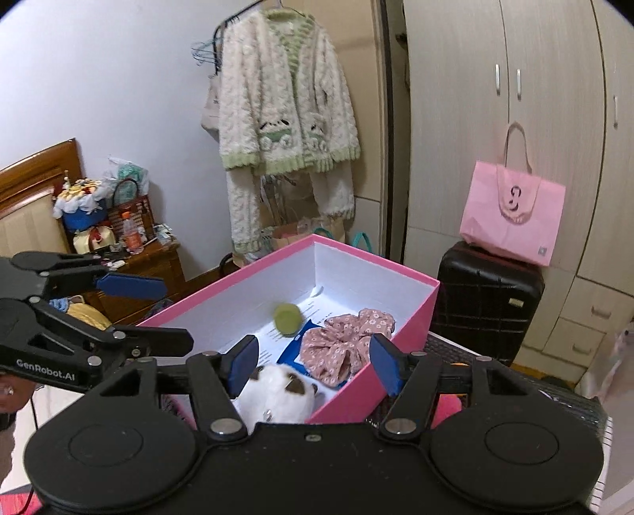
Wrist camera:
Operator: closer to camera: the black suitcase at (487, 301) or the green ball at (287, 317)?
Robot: green ball
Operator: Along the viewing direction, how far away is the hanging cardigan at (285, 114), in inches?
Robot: 35.4
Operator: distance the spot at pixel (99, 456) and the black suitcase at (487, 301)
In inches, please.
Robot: 37.1
